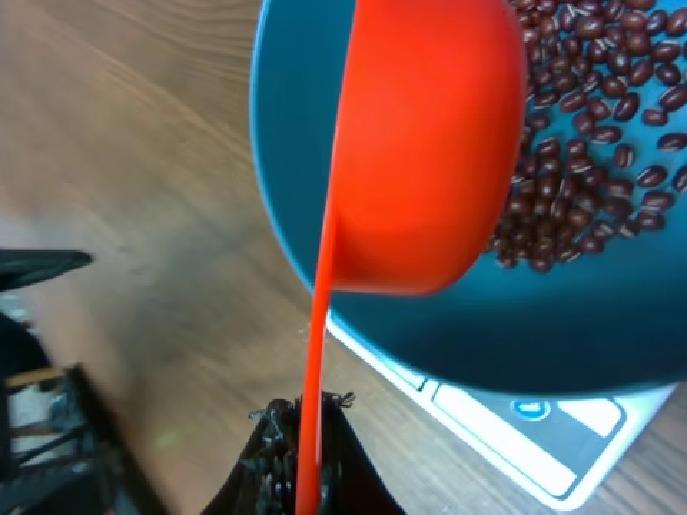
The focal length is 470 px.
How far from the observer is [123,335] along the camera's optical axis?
0.471 meters

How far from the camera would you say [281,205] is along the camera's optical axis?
16.7 cm

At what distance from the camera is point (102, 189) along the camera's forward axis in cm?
47.3

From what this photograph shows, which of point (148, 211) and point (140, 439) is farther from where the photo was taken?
point (140, 439)

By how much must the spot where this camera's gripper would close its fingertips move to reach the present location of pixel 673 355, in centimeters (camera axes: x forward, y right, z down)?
(0.9, 7.7, -1.3)

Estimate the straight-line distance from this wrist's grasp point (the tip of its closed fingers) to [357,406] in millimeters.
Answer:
196

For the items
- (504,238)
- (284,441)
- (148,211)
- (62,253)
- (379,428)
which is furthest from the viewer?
(148,211)

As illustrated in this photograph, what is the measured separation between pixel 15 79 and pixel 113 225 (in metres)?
0.347

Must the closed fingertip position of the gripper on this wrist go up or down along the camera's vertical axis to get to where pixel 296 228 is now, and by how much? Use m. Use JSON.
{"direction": "up", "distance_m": 0.045}

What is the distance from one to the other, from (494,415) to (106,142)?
0.440m

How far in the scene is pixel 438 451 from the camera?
0.250 m

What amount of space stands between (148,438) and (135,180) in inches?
10.18

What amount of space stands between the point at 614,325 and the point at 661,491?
0.105 metres

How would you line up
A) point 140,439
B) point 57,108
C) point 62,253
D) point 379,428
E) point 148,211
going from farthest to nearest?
point 57,108, point 140,439, point 148,211, point 379,428, point 62,253

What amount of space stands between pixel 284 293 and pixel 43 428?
410mm

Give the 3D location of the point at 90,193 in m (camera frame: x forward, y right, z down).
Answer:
(0.491, -0.277, -0.070)

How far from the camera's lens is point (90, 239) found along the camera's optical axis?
50.2cm

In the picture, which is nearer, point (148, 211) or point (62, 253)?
point (62, 253)

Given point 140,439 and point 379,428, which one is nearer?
point 379,428

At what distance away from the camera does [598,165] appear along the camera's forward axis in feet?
0.507

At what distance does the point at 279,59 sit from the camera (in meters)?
0.166

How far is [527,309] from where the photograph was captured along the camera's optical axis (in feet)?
0.529

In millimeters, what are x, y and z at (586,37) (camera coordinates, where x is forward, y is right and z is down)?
(150, 76, -69)

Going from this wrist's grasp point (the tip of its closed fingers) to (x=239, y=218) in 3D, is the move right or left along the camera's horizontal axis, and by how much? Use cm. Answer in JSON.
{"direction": "left", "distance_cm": 7.0}

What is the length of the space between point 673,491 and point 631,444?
2.0 centimetres

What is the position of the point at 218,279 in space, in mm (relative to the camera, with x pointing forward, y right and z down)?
(359, -98, 17)

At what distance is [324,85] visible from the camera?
18.0cm
